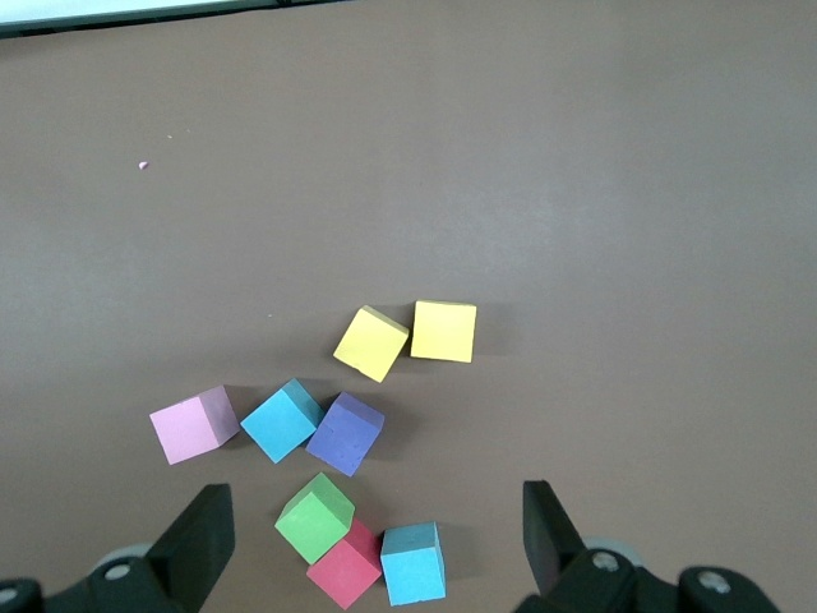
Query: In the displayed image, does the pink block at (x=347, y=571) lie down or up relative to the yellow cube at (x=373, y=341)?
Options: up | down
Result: down
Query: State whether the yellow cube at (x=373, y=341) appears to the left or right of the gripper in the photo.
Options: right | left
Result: left
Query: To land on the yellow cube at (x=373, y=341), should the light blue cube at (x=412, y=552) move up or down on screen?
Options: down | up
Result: up
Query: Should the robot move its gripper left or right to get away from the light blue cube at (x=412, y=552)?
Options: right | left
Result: left
